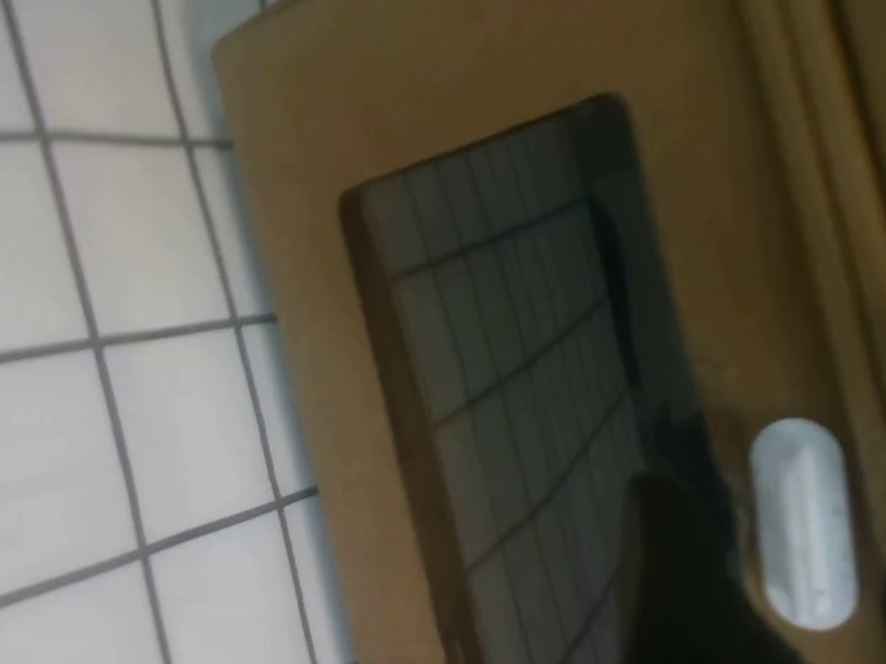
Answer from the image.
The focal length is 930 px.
Question: I'd like the real length of the small white oval handle @ (801,515), please. Report lengths in inches.
Answer: 1.5 inches.

Question: What depth does the camera see the small white oval handle @ (801,515) at (inches)?
Answer: 6.7 inches.

